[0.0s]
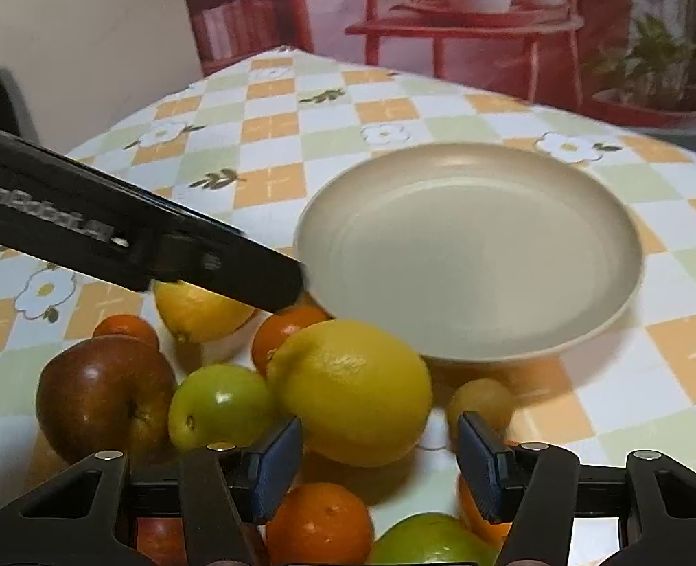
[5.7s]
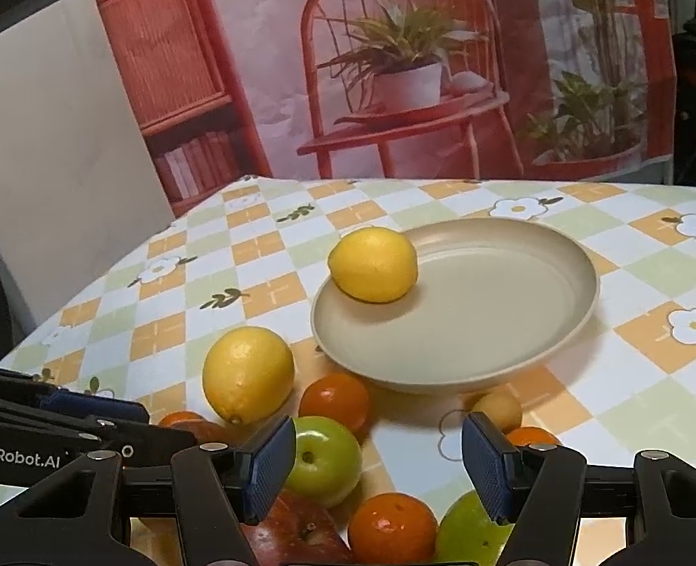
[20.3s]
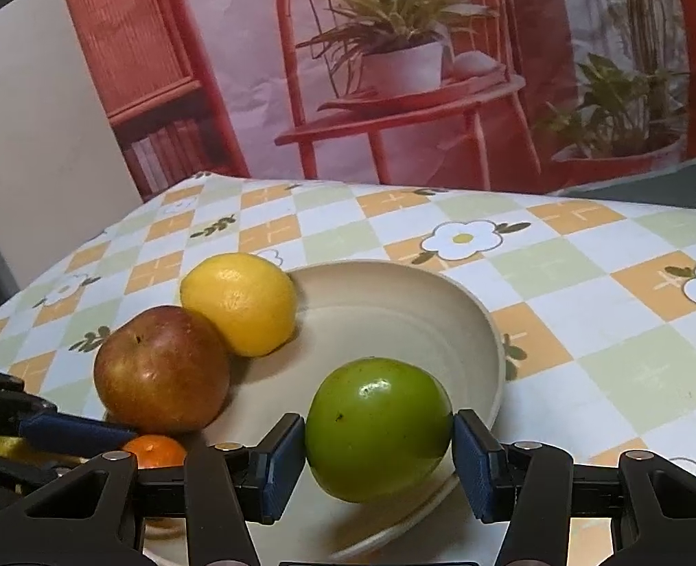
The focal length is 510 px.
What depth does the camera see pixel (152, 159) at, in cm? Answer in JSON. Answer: {"estimate_cm": 85.6}
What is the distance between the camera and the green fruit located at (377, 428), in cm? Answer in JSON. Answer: {"estimate_cm": 13.0}
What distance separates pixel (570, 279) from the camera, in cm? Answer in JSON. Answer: {"estimate_cm": 27.6}
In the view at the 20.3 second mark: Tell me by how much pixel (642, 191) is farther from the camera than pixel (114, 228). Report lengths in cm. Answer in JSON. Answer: {"estimate_cm": 39.5}
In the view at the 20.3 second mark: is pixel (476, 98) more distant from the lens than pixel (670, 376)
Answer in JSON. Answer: {"estimate": true}
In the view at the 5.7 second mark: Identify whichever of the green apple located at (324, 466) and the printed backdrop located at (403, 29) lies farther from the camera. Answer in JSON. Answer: {"estimate": "printed backdrop"}
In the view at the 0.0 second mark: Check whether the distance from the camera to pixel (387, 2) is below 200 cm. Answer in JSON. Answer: {"estimate": true}
